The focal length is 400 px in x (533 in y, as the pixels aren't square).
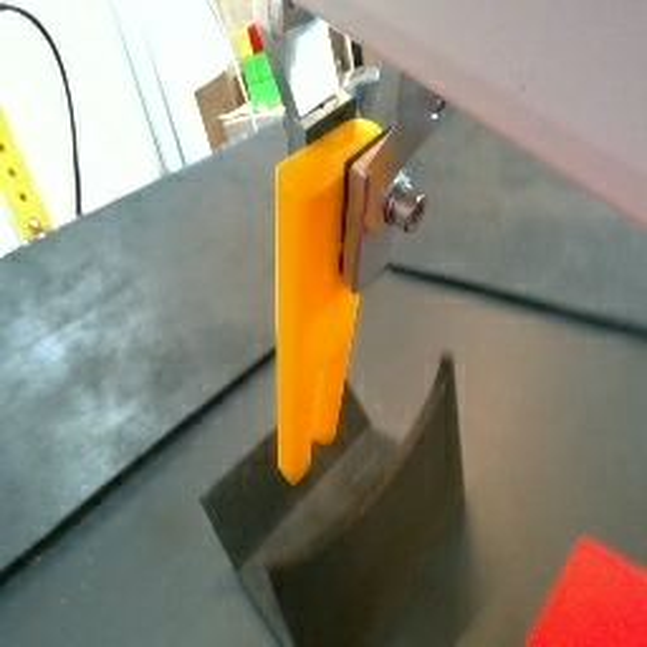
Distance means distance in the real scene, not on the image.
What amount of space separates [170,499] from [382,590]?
18.4 centimetres

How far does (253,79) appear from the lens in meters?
1.23

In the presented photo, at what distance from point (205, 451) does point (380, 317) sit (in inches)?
7.76

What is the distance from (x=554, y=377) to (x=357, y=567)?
0.634 feet

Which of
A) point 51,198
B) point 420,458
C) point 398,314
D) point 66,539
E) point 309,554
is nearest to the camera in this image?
point 309,554

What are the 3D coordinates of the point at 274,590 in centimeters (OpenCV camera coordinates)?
(-1.6, 7.8, 15.5)

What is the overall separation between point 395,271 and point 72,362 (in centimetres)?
34.6

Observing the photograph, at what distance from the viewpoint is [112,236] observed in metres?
0.41

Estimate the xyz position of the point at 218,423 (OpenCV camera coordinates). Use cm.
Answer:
(-8.9, 6.6, 36.0)

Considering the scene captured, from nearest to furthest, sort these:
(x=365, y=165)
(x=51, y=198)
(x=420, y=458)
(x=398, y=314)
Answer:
(x=365, y=165)
(x=420, y=458)
(x=398, y=314)
(x=51, y=198)

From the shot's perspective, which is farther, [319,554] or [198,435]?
[198,435]

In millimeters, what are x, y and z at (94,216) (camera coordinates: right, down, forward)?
(-230, -86, 409)

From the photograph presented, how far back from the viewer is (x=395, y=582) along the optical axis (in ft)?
0.68

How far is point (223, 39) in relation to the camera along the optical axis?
1.808ft

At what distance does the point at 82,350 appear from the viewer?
358mm

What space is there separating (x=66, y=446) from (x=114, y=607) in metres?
0.13

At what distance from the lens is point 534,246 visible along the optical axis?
0.35m

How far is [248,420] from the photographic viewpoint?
1.152 ft

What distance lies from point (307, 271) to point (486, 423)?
0.647 feet

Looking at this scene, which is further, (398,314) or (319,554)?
(398,314)

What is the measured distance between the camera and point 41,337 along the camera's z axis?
1.158ft

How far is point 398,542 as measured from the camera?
20.0 centimetres

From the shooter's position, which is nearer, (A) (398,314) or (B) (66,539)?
(B) (66,539)
